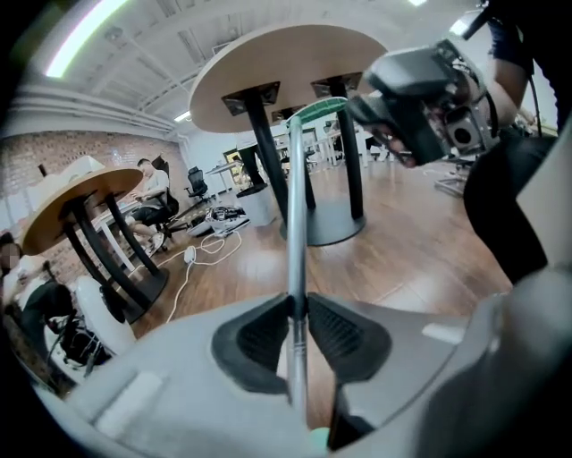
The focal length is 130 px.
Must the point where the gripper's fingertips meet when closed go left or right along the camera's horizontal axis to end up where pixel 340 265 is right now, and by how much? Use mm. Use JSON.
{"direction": "right", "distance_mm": 181}

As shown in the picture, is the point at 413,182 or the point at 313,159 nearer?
the point at 413,182

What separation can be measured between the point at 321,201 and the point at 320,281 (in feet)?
2.50

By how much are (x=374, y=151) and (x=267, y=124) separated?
2.87 metres

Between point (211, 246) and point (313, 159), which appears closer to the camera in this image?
point (211, 246)

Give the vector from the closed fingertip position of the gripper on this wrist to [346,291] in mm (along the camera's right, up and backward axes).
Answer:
(167, -156, -287)

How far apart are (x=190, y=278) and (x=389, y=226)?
3.700ft

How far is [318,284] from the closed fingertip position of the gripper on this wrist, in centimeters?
38.0

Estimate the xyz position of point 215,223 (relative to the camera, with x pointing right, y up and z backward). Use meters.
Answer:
(-0.681, 0.033, -1.107)

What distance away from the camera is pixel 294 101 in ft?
1.87

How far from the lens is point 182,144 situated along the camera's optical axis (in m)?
3.23

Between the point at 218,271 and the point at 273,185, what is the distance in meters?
0.54

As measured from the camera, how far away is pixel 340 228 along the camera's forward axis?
2.276 ft

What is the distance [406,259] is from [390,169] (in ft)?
5.86

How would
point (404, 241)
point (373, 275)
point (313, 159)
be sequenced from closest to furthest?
point (373, 275)
point (404, 241)
point (313, 159)

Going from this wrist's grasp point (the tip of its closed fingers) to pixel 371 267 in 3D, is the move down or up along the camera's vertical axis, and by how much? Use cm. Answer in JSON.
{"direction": "down", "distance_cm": 9.7}

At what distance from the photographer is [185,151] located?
3.35 metres

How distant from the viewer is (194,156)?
3.52 m

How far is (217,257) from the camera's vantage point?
0.79m

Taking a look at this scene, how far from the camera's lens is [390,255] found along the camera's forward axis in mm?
456

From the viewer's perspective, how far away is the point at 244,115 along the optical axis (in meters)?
0.57

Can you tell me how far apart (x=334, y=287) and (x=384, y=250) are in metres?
0.27

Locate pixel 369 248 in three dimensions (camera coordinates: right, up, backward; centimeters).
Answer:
(32.8, -9.1, -52.5)

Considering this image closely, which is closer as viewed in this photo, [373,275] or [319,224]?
[373,275]

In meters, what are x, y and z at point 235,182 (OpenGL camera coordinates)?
(-1.878, 1.454, -4.147)

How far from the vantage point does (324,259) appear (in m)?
0.55

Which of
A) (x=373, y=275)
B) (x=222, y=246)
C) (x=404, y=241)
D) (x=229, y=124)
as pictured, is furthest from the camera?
(x=222, y=246)
